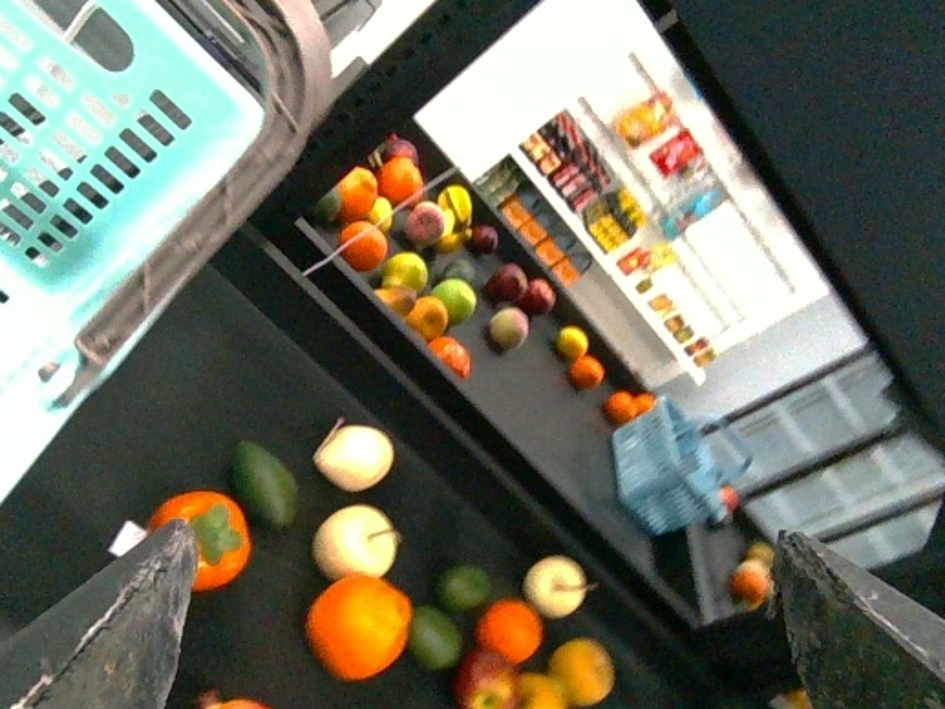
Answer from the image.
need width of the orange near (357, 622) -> Roughly 0.096 m.
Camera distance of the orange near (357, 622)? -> Roughly 0.674 m.
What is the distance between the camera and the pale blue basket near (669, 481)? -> Roughly 1.546 m.
